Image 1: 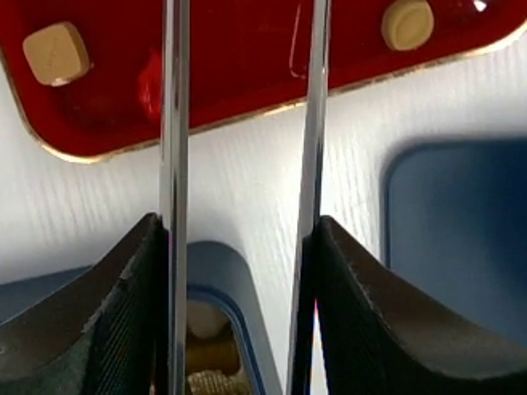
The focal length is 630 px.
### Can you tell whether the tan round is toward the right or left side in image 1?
Right

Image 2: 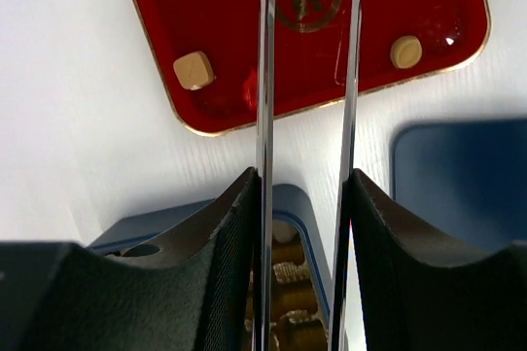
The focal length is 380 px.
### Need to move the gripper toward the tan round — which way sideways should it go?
Right

